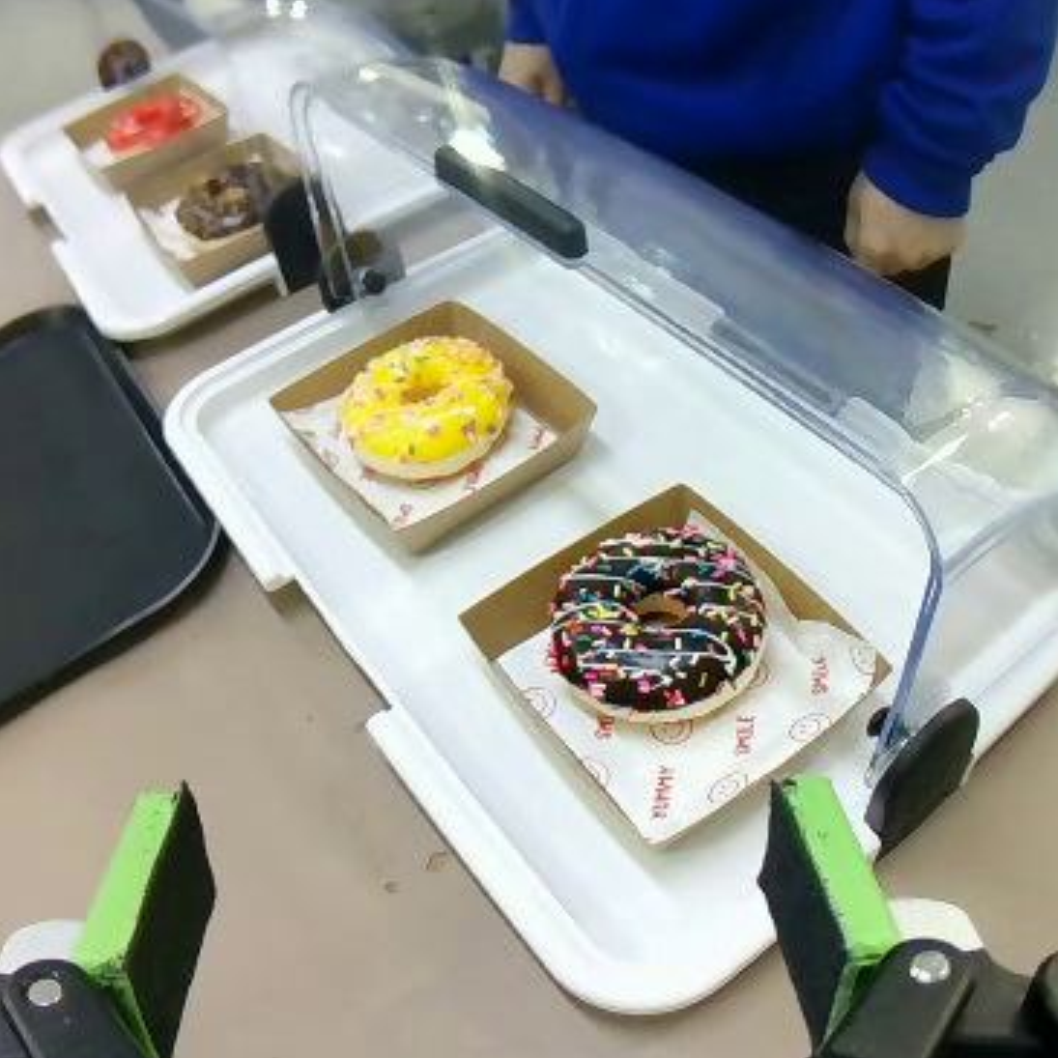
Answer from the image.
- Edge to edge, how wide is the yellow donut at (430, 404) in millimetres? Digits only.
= 90
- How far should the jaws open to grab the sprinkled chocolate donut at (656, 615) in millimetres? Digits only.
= 89
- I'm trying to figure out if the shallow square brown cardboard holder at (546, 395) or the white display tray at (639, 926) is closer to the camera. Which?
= white display tray
